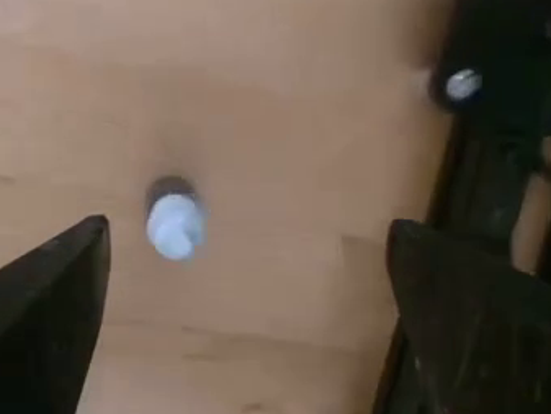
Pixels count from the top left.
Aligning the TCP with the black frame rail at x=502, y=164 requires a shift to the right.
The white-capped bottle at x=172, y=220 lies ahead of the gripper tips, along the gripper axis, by 2.2 inches.
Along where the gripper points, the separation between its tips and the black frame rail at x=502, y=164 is 3.3 inches.
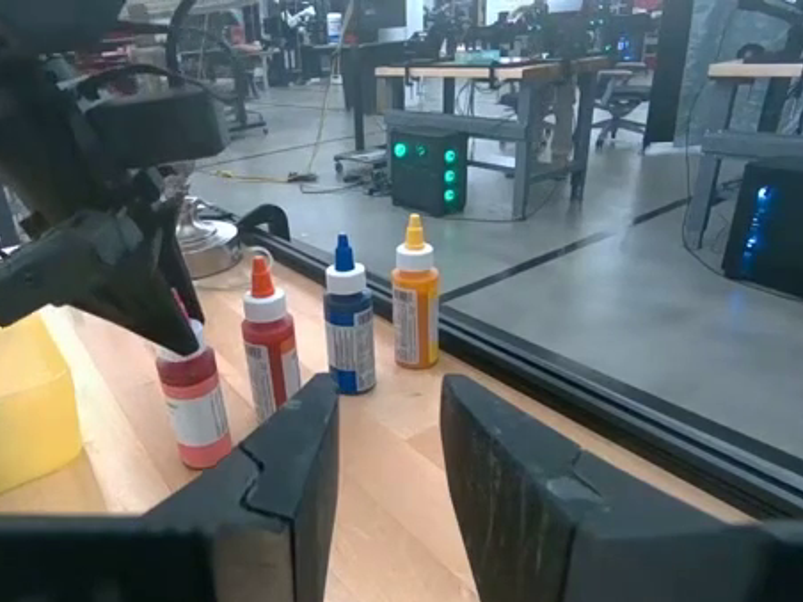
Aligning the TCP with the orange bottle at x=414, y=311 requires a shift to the right.
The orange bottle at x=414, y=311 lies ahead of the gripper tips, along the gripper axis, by 12.5 inches.
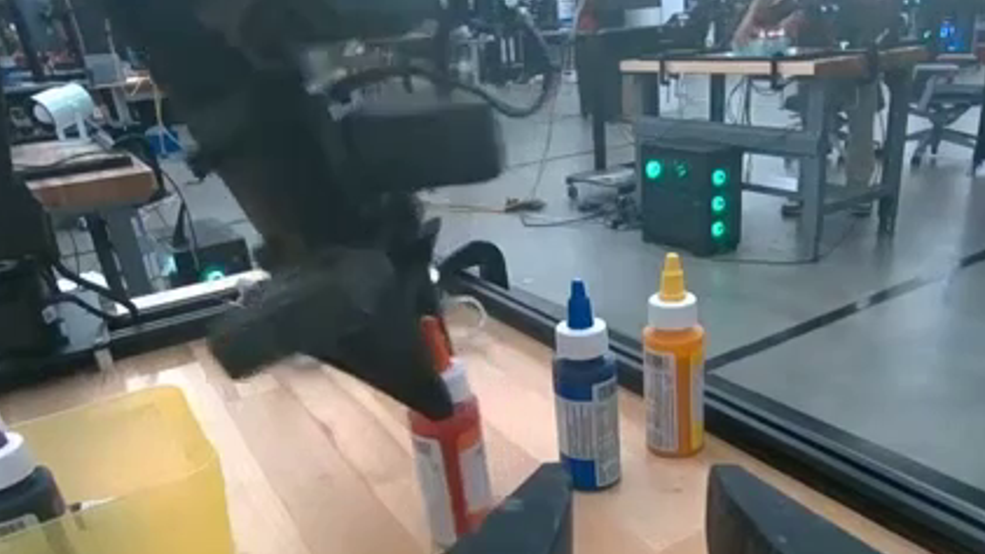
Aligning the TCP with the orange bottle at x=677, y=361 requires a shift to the right.
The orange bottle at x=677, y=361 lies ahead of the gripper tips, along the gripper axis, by 12.4 inches.
